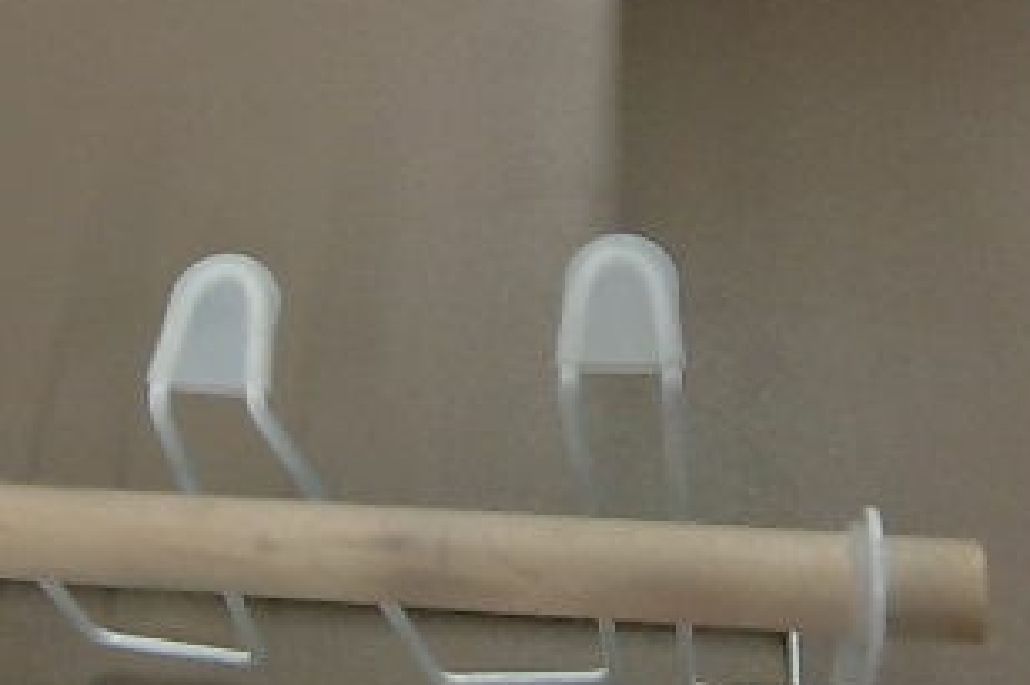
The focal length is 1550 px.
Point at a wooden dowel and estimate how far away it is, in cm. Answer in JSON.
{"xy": [633, 573], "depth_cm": 21.0}
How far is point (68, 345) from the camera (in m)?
0.448
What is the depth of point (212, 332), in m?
0.258
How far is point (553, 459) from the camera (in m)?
0.414
